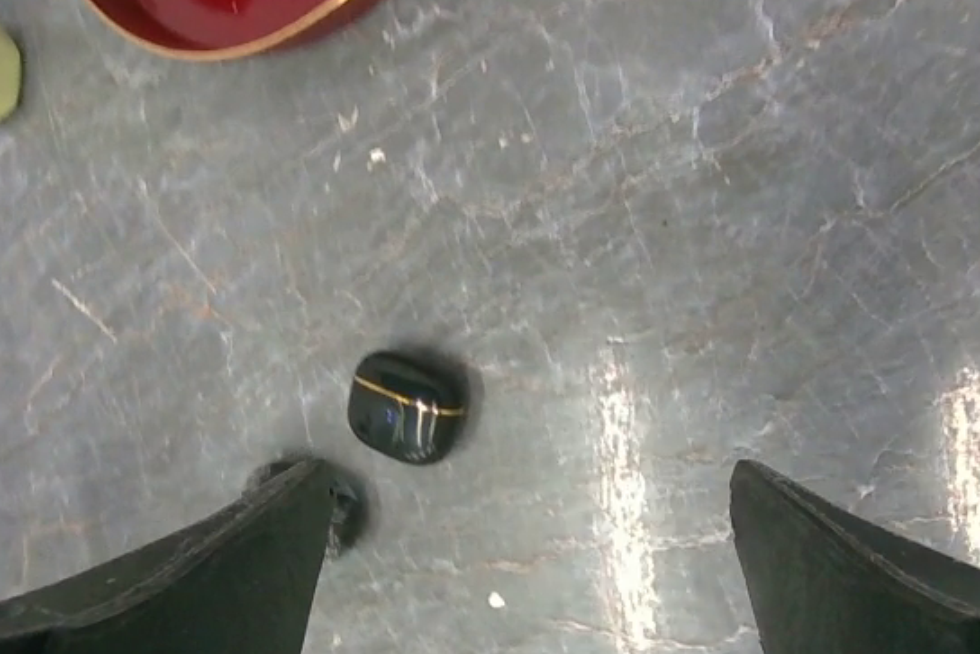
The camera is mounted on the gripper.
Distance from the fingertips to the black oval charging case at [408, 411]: 15.0cm.
